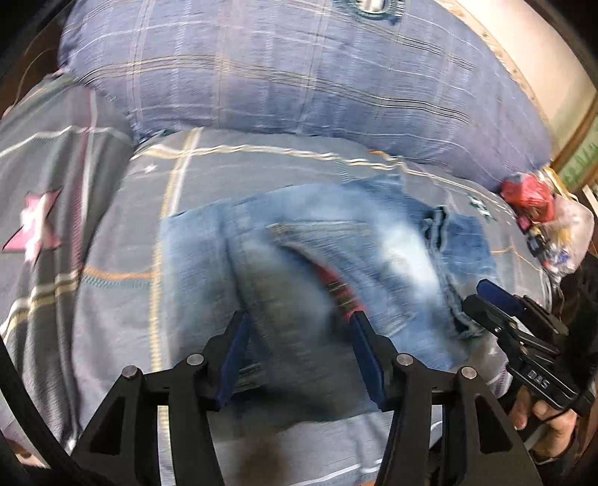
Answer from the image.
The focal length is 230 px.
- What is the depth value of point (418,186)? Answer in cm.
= 36
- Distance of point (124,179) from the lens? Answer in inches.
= 9
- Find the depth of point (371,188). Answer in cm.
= 25
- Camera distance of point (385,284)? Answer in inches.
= 7
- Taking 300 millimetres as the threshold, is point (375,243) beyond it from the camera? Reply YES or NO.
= NO
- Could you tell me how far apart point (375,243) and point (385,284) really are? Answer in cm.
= 4
